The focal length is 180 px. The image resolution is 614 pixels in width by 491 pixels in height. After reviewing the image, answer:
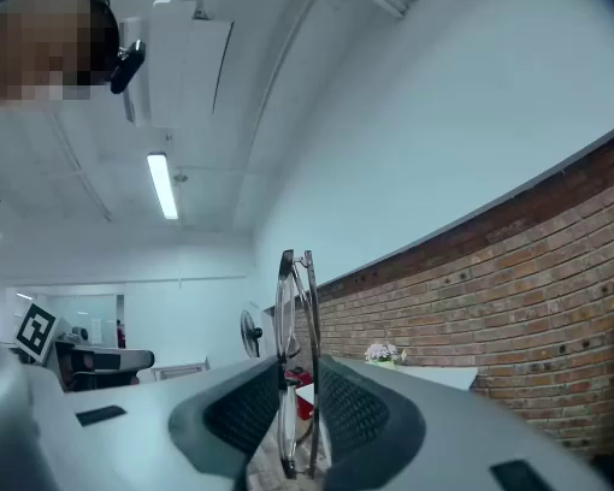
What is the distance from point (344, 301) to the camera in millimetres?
1443

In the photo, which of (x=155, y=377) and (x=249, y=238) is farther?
(x=249, y=238)

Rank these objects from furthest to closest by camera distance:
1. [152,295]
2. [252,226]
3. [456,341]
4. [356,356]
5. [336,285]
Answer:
[252,226]
[152,295]
[336,285]
[356,356]
[456,341]

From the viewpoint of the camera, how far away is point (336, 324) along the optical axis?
1520 millimetres

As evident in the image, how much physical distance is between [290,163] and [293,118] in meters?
0.496

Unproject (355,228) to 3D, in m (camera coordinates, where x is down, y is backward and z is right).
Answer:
(-0.117, -1.179, 0.319)

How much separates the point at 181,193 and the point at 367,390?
3.149 m

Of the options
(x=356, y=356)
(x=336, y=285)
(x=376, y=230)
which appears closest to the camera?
(x=376, y=230)

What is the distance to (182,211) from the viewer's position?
2752 mm

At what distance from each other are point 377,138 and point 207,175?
2.189 metres

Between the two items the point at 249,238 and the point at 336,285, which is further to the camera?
the point at 249,238

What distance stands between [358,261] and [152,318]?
10.643 feet

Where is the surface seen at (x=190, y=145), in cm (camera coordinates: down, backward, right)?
(-122.6, -182.5, -135.4)

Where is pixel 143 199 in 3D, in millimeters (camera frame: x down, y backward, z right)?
(-817, -2316, -2597)

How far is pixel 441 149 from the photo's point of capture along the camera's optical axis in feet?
2.249

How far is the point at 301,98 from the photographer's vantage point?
5.146ft

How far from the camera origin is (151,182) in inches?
82.69

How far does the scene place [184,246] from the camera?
2.995 m

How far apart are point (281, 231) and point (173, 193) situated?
4.805 ft

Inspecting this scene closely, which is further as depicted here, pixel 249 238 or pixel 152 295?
pixel 249 238

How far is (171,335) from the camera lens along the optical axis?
2.302 m

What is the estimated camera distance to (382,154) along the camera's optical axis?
983mm

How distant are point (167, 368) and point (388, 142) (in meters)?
3.464
